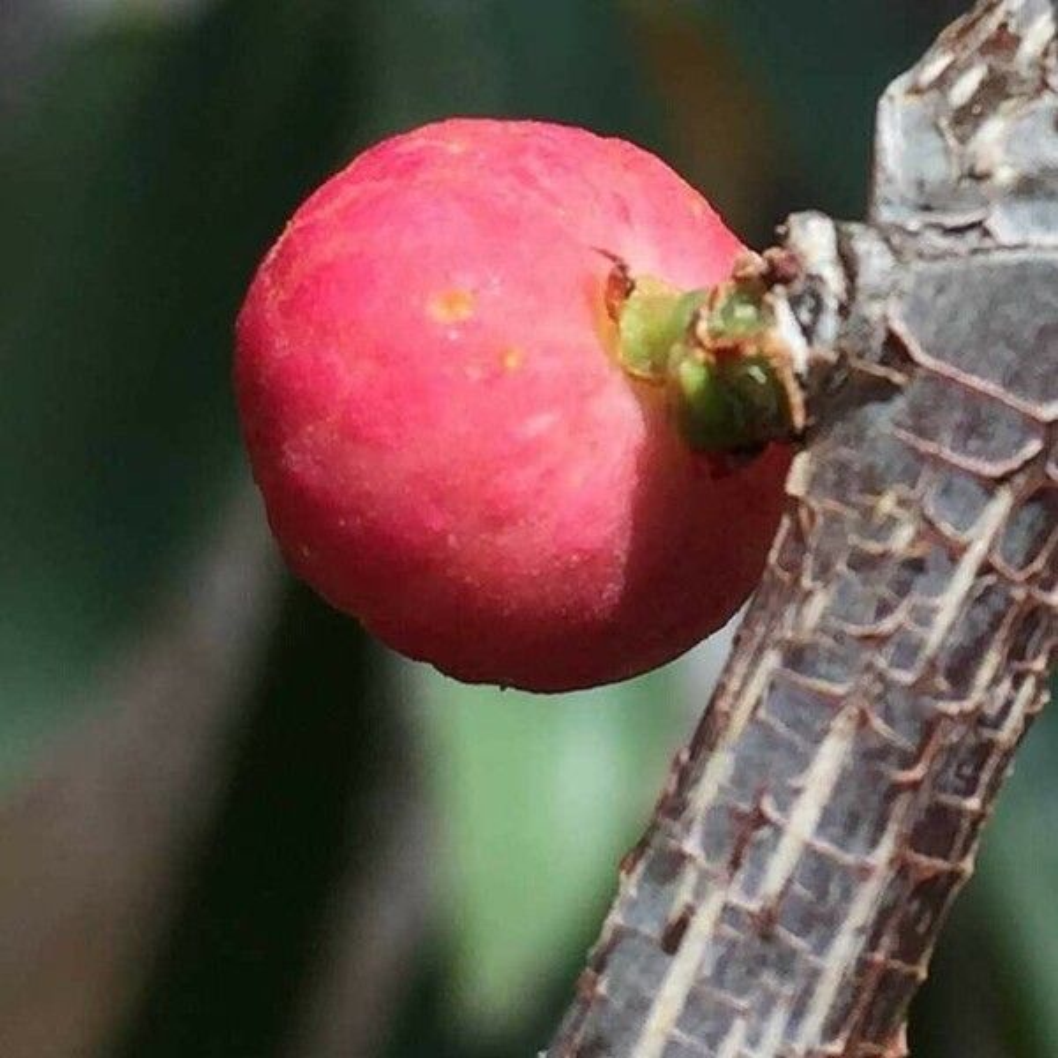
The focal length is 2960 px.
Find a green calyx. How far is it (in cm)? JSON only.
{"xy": [711, 360], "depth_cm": 5.9}
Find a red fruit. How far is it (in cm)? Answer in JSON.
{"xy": [494, 406], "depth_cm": 6.0}
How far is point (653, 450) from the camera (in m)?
0.062
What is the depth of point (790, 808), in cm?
5.8
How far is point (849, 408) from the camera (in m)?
0.058
